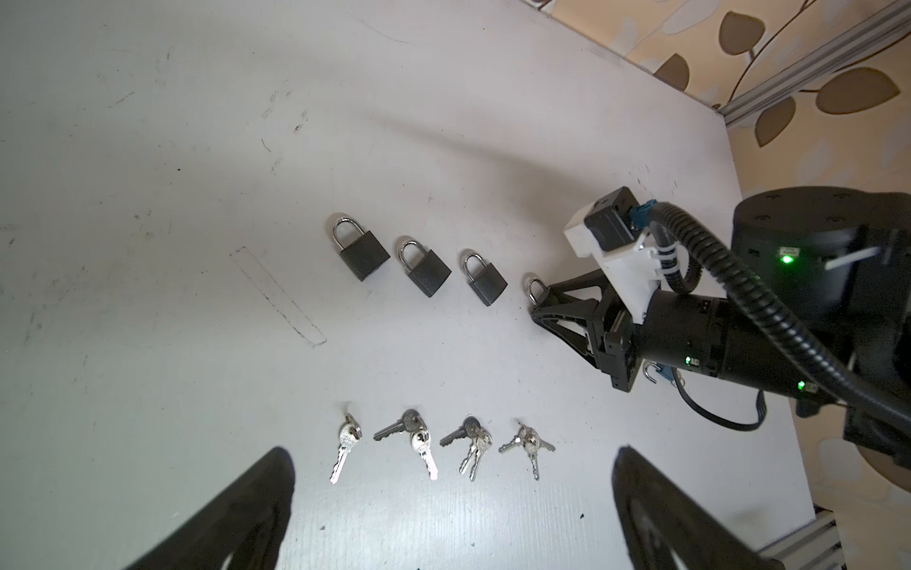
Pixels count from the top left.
> If the silver key seen at (349, 436) were shoved straight toward the grey padlock seen at (488, 283), which way would it slide in the camera's view, right or left?
Right.
> Once the picture is given a quarter turn to the left, is the grey padlock seen at (488, 283) positioned lower or higher than the silver key seen at (349, 436)?
Higher.
> Taking the top-left corner as the origin, which would have the maximum y pixel coordinate, the grey padlock seen at (488, 283) or the silver key seen at (349, 436)?
The silver key.
> Suppose the image is mirrored top-to-bottom; is the black padlock seen at (365, 254) then positioned lower in it than the silver key seen at (349, 436)?
Yes.
